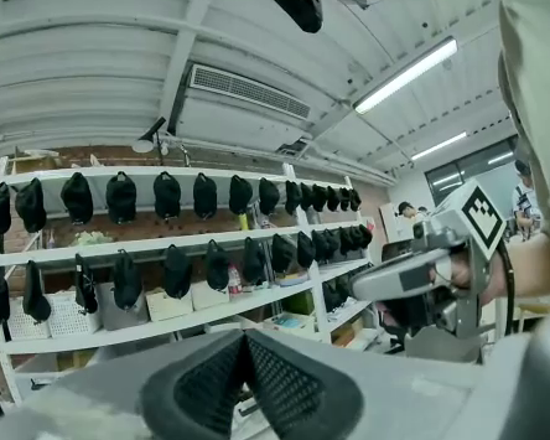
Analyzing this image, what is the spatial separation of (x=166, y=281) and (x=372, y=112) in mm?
2941

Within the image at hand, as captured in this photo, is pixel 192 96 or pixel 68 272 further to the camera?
pixel 192 96

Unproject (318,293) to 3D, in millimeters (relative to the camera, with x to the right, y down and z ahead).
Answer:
(342, 541, 1357)

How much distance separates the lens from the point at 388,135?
9.517 ft

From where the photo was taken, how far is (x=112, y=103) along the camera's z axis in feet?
3.868

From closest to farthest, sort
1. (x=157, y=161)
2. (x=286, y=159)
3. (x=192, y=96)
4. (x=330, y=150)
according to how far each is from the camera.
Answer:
1. (x=192, y=96)
2. (x=157, y=161)
3. (x=286, y=159)
4. (x=330, y=150)

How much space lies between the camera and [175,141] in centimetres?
153.8

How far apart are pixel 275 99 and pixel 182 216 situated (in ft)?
4.417

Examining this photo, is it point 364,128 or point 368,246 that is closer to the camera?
point 368,246

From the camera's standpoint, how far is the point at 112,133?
1.180 m

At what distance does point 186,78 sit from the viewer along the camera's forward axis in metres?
1.276

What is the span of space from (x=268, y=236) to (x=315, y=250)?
392 mm

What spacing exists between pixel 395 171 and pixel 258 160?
391.9 cm

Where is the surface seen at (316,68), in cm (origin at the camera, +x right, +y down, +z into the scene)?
(45.1, -143.7, 156.4)

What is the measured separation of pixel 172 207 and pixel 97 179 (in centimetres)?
45.7

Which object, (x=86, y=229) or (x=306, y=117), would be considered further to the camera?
(x=306, y=117)

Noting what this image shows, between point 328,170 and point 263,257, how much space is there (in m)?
2.355

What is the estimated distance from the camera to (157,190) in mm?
808

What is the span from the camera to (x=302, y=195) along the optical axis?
4.949 feet

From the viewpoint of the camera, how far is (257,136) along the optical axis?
6.273ft

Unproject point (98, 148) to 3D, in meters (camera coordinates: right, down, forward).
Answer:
(-1.552, -0.703, 1.180)

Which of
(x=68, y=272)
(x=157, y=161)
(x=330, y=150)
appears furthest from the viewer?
(x=330, y=150)

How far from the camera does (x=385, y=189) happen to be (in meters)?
4.558
